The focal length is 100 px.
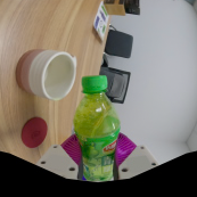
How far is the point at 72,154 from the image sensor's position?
0.086 metres

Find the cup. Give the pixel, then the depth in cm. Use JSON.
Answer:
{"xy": [51, 73], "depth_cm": 16.9}

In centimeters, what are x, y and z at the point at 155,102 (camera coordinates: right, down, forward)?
(91.7, 6.9, 141.9)

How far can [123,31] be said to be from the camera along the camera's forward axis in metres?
1.311

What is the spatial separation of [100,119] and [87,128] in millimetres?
16

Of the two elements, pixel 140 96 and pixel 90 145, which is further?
pixel 140 96

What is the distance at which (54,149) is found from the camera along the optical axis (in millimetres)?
86

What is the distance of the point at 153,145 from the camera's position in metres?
1.420

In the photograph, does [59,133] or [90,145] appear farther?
[59,133]

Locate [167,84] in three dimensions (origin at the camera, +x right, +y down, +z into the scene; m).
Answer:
(1.111, -0.198, 1.293)

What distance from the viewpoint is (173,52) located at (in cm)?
113.0

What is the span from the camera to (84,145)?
0.331 ft

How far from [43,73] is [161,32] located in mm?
1831

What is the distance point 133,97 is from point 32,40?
61.00 inches

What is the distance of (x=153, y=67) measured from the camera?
1.316m

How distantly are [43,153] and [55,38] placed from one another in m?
0.317

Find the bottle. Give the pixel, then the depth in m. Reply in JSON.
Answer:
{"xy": [97, 124], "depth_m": 0.093}

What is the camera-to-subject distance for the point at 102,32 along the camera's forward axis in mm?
390

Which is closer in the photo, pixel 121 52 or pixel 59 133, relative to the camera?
pixel 59 133
